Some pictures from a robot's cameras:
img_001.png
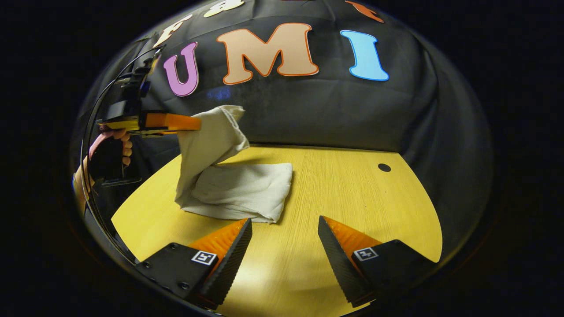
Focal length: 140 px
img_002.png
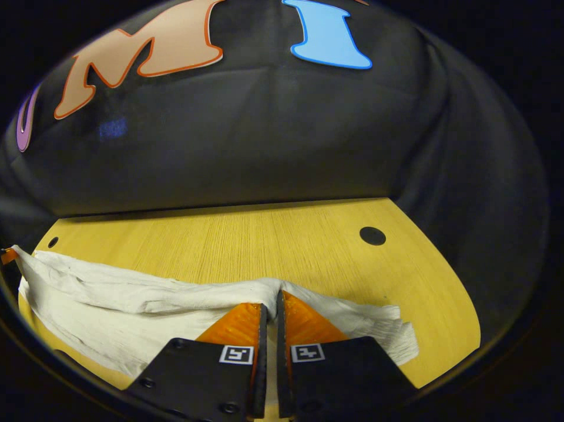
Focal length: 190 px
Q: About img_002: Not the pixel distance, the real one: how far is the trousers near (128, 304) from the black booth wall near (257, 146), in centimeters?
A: around 34.9 cm
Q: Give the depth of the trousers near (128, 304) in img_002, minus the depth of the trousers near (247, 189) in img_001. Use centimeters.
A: -22.6 cm
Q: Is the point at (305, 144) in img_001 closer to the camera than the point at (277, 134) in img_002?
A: nope
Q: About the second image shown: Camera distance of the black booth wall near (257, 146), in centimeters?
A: around 31.1 cm
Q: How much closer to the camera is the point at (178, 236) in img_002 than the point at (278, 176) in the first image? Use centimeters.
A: 9.0 cm
